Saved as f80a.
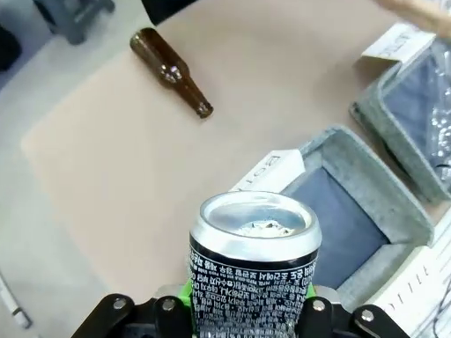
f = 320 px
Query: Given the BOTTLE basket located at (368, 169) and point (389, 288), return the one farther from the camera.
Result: the BOTTLE basket located at (368, 169)
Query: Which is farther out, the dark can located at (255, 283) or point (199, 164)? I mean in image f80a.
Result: point (199, 164)
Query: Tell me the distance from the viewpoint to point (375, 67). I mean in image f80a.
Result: roughly 0.528 m
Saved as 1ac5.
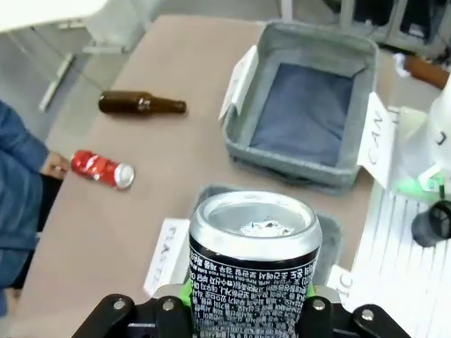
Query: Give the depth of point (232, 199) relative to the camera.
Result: roughly 0.122 m
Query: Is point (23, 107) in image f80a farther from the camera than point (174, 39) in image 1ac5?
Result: yep
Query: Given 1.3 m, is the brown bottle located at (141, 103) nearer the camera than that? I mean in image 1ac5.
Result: yep
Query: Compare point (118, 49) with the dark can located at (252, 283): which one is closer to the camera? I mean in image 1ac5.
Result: the dark can located at (252, 283)
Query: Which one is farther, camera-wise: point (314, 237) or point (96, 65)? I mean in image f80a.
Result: point (96, 65)
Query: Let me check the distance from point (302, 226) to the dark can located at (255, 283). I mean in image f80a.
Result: roughly 0.026 m
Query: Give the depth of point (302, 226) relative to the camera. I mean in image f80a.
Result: roughly 0.107 m
